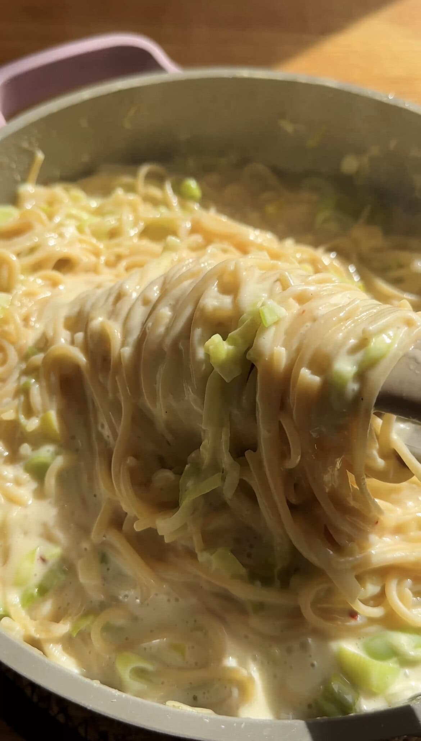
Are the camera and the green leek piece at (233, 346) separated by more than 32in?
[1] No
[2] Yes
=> [1] No
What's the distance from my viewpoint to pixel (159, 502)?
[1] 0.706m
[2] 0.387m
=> [2] 0.387m
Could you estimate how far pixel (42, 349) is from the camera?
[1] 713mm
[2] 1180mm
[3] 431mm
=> [3] 431mm
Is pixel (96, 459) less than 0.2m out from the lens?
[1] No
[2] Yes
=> [1] No
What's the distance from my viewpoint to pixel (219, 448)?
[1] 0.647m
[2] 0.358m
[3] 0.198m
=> [2] 0.358m
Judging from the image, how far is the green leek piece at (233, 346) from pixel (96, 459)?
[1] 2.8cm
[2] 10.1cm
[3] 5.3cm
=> [2] 10.1cm
